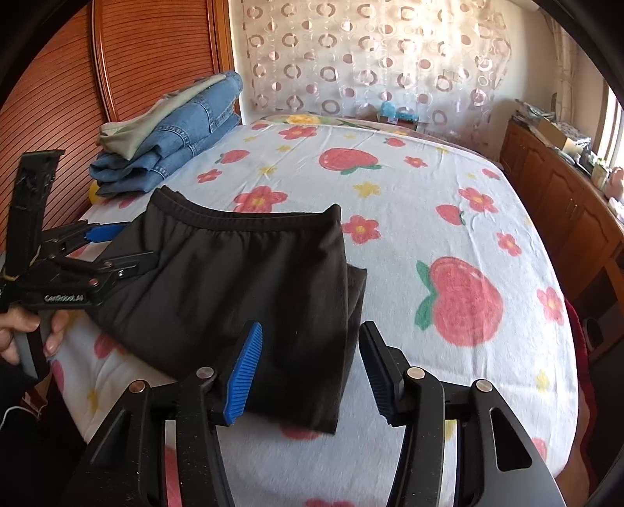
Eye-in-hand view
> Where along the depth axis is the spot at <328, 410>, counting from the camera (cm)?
approx. 11.0 cm
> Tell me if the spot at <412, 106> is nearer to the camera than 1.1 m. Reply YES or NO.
NO
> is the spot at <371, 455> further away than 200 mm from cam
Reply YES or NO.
NO
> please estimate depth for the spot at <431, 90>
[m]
approx. 1.368 m
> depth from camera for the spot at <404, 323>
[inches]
approx. 5.9 in
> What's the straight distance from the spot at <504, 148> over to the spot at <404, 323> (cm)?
approx. 222.0 cm
